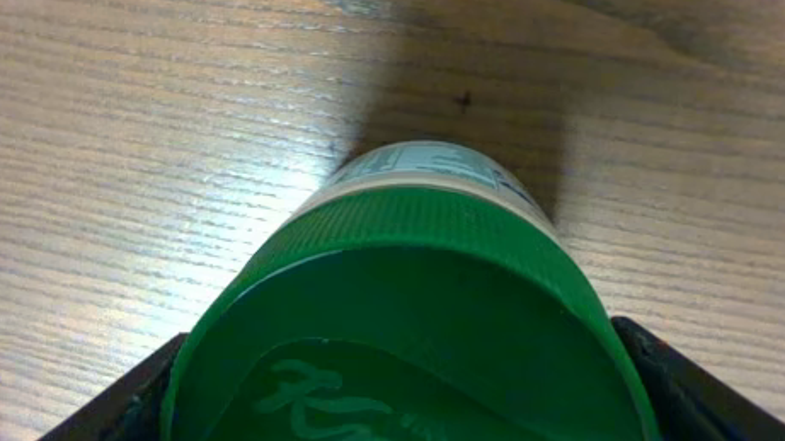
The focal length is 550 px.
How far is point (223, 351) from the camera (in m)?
0.070
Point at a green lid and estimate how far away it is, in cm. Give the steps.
Location: (402, 355)
Opposite edges: (191, 334), (613, 334)
Size in the image = 613 − 191 = 422 px
Actual size ≈ 5.3 cm
Distance from the camera = focal length × actual size ÷ size in the image = 550 × 5.3 ÷ 422 = 6.9 cm
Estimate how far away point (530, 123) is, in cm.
14.4
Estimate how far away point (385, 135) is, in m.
0.149
